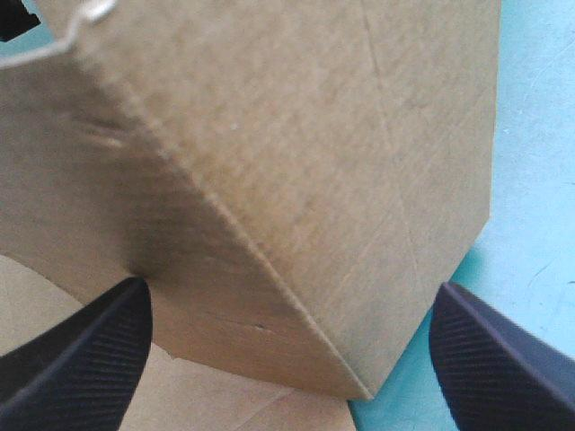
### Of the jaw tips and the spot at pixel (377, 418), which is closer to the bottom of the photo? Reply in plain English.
The spot at pixel (377, 418) is nearer the bottom of the photo than the jaw tips.

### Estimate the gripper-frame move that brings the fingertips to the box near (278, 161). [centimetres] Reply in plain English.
To bring the fingertips to the box near (278, 161), the gripper must move 0.3 centimeters left, 4.8 centimeters up and 1.7 centimeters back.

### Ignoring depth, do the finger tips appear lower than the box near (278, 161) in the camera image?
Yes.

